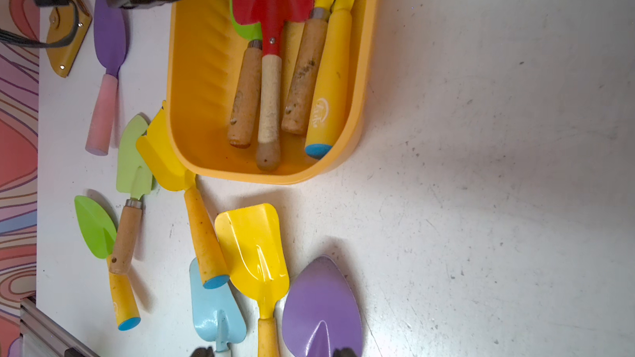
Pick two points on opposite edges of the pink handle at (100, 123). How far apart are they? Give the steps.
Real span ≈ 10.6 cm
Endpoints: (95, 155), (110, 75)
Apparent span = √((110 - 95)² + (155 - 75)²) = 81 px
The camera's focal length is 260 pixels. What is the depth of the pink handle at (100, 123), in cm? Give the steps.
Distance from the camera = focal length × real span / apparent span = 260 × 10.6 / 81 = 34.0 cm
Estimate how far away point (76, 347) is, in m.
0.442
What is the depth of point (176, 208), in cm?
32.0
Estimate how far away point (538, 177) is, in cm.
16.3
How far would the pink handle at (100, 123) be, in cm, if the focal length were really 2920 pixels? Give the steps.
Distance from the camera = focal length × real span / apparent span = 2920 × 10.6 / 81 = 382.1 cm
